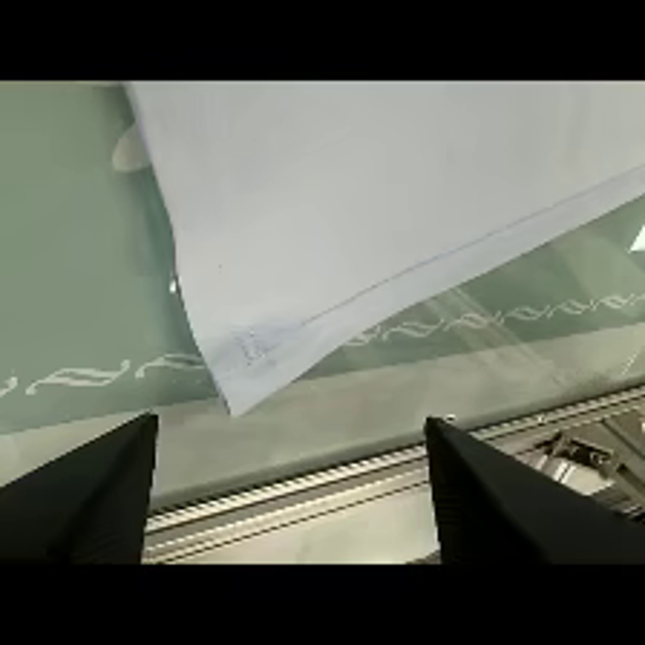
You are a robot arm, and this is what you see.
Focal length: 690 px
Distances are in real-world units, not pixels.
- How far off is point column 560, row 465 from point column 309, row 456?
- 21.9 cm.
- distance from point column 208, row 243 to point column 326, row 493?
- 16.7 cm.
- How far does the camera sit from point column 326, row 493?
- 33.9 cm.
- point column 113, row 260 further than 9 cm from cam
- Yes.
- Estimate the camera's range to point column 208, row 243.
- 21.9 cm.
